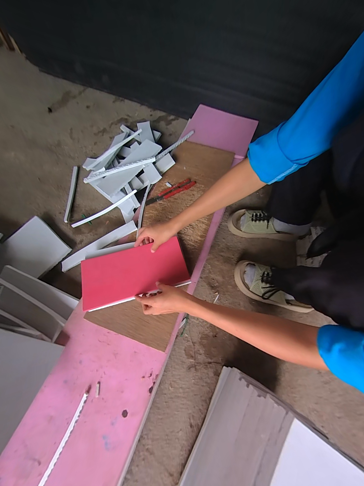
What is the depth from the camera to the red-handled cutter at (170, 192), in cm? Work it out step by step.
Edge pixels: (145, 205), (195, 181)
Physical size parallel to the image plane ≈ 19.2 cm
Apparent size = sqrt((195 - 145)^2 + (205 - 181)^2) = 55 px
Focal length ≈ 160 px
Distance = focal length * physical size / apparent size = 160 * 19.2 / 55 = 55.9 cm
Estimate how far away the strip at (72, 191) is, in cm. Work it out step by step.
Edge pixels: (76, 166), (66, 223)
Physical size parallel to the image plane ≈ 22.5 cm
Apparent size = sqrt((76 - 66)^2 + (223 - 166)^2) = 58 px
Distance = focal length * physical size / apparent size = 160 * 22.5 / 58 = 62.1 cm
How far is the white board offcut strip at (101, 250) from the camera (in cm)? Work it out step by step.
Edge pixels: (61, 270), (136, 228)
Physical size parallel to the image plane ≈ 27.2 cm
Apparent size = sqrt((136 - 61)^2 + (270 - 228)^2) = 86 px
Distance = focal length * physical size / apparent size = 160 * 27.2 / 86 = 50.6 cm
